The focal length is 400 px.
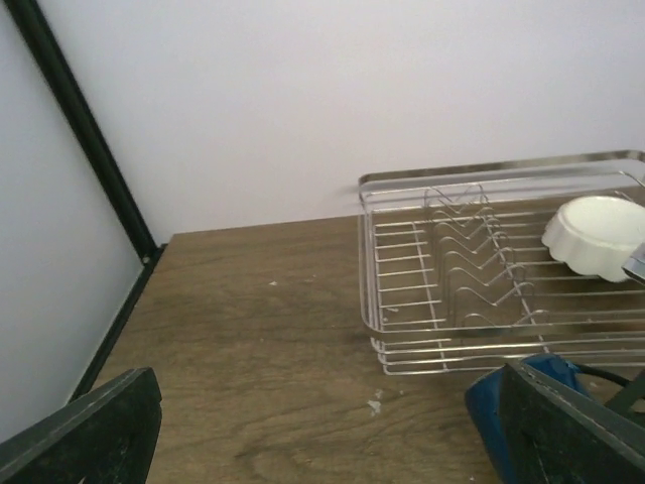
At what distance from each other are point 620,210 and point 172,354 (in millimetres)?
614

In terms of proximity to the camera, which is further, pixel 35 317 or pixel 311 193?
pixel 311 193

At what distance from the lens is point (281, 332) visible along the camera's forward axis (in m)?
0.518

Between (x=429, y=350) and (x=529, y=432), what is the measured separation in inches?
15.64

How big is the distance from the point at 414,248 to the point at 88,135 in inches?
20.91

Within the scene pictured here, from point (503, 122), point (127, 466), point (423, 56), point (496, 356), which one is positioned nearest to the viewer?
point (127, 466)

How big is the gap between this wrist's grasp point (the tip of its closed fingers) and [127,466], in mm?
46

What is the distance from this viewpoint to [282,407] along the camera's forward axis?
0.431 meters

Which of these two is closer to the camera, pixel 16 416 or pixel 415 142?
pixel 16 416

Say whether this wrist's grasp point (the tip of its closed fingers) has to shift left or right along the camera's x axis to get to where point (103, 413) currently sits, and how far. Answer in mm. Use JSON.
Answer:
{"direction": "left", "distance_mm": 42}

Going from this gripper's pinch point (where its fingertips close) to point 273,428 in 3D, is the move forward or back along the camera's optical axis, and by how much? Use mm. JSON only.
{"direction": "forward", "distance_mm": 320}

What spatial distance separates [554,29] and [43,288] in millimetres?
759

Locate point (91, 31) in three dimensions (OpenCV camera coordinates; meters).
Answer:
(-0.321, -0.291, 0.532)

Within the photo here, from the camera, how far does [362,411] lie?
41.6 cm

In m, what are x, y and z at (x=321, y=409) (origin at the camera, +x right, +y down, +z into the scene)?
(-0.005, 0.177, 0.424)

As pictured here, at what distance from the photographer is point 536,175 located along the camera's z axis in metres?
0.655

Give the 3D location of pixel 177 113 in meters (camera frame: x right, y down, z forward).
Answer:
(-0.228, -0.202, 0.602)

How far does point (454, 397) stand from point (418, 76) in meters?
0.430

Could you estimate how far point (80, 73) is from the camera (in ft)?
1.858

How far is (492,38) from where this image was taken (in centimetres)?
53.3

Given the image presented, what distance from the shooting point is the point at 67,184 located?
1.868 feet

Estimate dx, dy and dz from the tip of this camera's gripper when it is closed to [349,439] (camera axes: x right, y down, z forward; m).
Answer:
(0.022, 0.160, 0.299)

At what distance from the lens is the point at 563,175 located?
0.658m

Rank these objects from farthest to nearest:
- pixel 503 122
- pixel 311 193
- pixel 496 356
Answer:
pixel 311 193
pixel 503 122
pixel 496 356

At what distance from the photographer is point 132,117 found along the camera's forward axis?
606 mm

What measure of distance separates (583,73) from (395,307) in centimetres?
43.0

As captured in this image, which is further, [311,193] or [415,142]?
[311,193]
